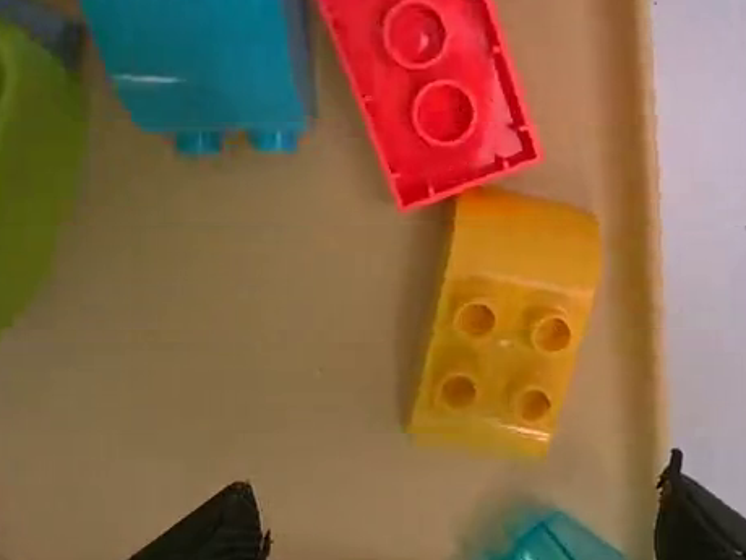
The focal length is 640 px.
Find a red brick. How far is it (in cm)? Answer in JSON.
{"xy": [409, 34], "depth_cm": 12.2}
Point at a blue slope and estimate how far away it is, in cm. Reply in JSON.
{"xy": [192, 34], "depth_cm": 10.5}
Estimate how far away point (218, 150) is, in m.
0.13
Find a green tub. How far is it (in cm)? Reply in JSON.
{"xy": [13, 213], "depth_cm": 10.8}
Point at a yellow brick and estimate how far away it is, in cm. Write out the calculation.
Position in the image: (501, 327)
Endpoints: (479, 450), (537, 199)
Span in the image = sqrt((537 - 479)^2 + (450 - 199)^2) = 258 px
True span: about 5.7 cm
Depth = focal length * true span / span in the image = 640 * 5.7 / 258 = 14.1 cm
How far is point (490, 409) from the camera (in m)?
0.14
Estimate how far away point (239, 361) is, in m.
0.15
